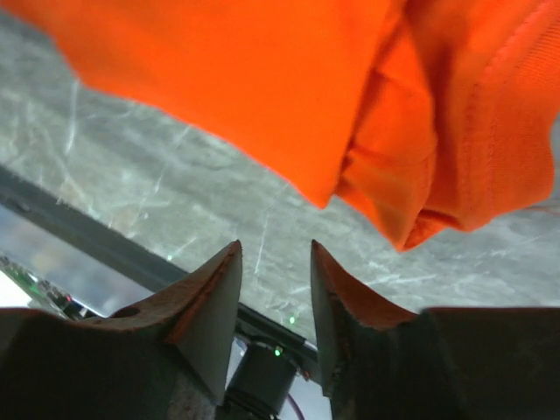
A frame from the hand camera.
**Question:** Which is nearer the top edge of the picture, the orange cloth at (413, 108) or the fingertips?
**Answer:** the orange cloth at (413, 108)

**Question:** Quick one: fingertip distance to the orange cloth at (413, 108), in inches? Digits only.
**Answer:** 3.1

